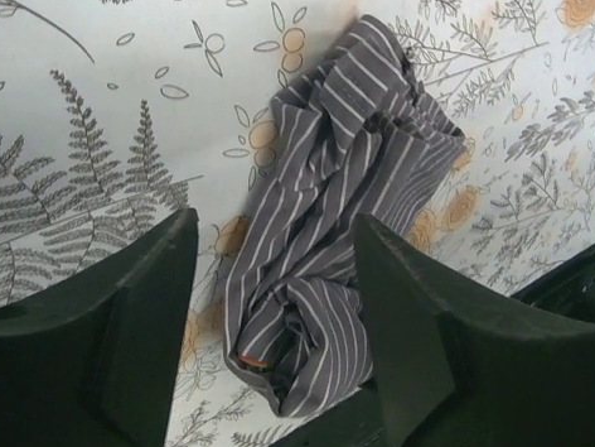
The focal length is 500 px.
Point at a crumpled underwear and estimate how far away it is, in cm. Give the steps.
Pixel: (339, 173)
Edges: (257, 391), (400, 45)
Size in pixels = √((400 - 257)² + (391 - 45)²) = 374 px
Real size ≈ 15.1 cm
Depth = focal length · real size / size in pixels = 500 · 15.1 / 374 = 20.2 cm
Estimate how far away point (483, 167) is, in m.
0.29
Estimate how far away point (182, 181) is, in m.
0.18
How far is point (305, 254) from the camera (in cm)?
20.3
